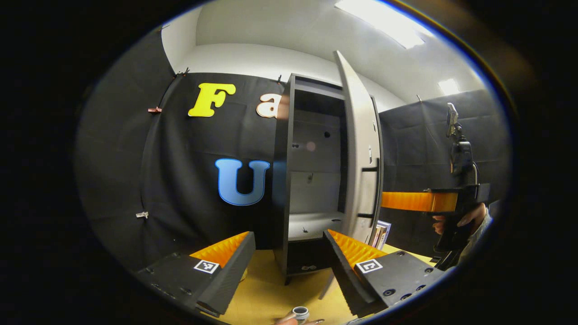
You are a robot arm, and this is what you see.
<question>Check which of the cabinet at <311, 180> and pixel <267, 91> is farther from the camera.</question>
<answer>pixel <267, 91></answer>
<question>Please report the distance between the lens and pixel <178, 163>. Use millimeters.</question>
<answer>about 674 mm</answer>
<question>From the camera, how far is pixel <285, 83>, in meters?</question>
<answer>about 1.030 m</answer>
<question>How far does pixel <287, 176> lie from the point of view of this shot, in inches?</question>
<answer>about 15.7 in</answer>
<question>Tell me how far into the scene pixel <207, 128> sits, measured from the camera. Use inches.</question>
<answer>about 29.9 in</answer>
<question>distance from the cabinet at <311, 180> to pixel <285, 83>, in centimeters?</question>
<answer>about 92.6 cm</answer>
